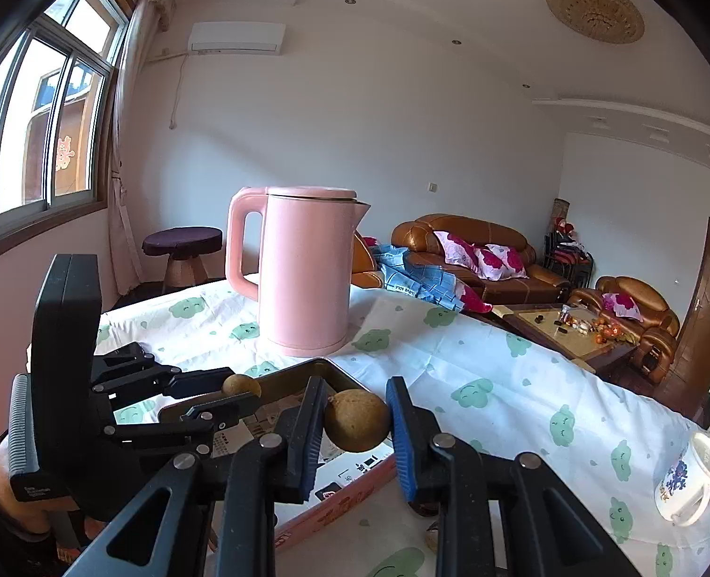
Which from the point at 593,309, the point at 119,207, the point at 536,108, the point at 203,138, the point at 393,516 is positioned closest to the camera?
the point at 393,516

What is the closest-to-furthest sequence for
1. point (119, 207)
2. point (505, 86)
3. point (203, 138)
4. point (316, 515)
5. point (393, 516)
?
1. point (316, 515)
2. point (393, 516)
3. point (119, 207)
4. point (203, 138)
5. point (505, 86)

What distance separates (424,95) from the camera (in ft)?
7.868

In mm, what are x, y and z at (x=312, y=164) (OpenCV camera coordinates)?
(-359, -1078, 2321)

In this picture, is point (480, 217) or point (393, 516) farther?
point (480, 217)

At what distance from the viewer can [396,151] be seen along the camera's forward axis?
2532 mm

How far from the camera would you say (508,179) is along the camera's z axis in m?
3.131

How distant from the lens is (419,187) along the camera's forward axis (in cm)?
275.0

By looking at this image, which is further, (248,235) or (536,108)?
(536,108)

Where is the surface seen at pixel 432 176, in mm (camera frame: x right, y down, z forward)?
(800, -1168, 2762)

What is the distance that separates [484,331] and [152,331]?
51.9cm

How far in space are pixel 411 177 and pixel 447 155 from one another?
1.723ft

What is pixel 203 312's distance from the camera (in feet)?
1.449

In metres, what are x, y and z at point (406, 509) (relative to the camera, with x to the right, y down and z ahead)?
(0.045, 0.189, 0.192)

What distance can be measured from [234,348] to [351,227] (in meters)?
0.238

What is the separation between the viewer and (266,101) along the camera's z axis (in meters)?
1.966

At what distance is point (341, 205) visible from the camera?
1.144ft

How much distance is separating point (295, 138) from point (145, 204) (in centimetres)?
139.4

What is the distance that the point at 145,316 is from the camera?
37.7 cm

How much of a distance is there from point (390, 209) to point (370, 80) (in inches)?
51.89

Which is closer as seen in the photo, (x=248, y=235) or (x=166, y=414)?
(x=166, y=414)

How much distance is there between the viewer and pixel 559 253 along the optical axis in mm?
3196

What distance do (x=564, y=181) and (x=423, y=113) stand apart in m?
2.811
